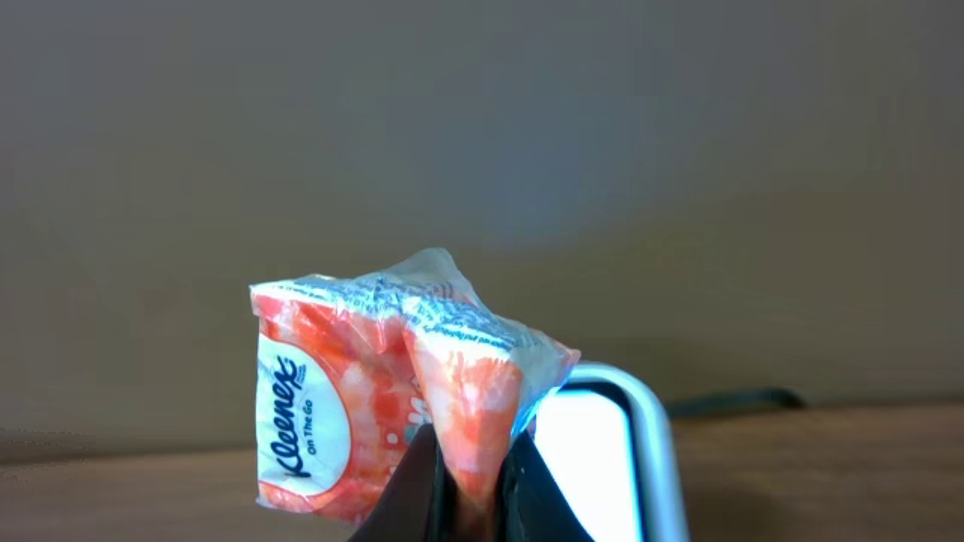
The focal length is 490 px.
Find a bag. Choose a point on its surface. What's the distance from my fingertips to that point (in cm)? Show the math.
Where the fingertips would meet: pixel (476, 448), depth ≈ 9.5 cm
Bag: pixel (389, 356), depth ≈ 9.6 cm
Forward = object depth − fingertip depth = 9.6 − 9.5 = 0.1 cm
Right of the fingertips ≈ -1.7 cm
Down from the fingertips ≈ -1.8 cm
Straight-line distance = √(forward² + right² + down²) = √(0.1² + (-1.7)² + (-1.8)²) = 2.5 cm
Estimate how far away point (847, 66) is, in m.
0.170
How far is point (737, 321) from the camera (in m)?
0.231
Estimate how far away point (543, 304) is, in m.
0.239
